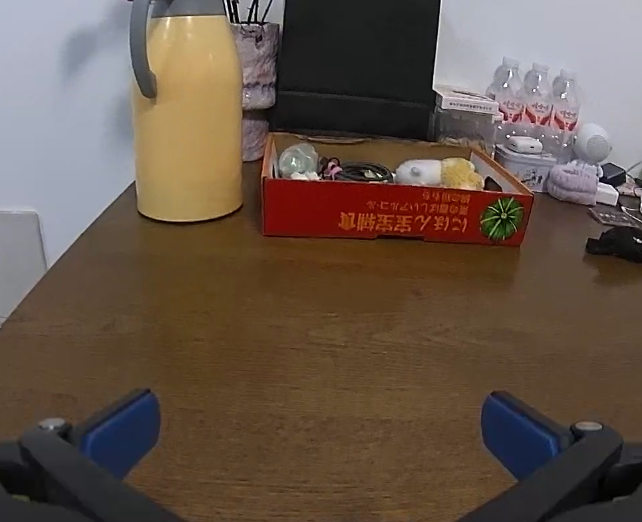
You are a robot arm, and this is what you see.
How far is the red cardboard box seen at (x=393, y=214) from where the picture was taken? If something is missing from the image, reply 'NOT_FOUND'.

54.6 centimetres

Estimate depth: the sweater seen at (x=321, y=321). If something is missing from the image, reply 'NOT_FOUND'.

NOT_FOUND

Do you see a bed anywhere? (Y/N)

N

brown table visible? (Y/N)

Y

What's the depth of the yellow jug in this frame? If something is missing from the image, reply 'NOT_FOUND'.

50.8 centimetres

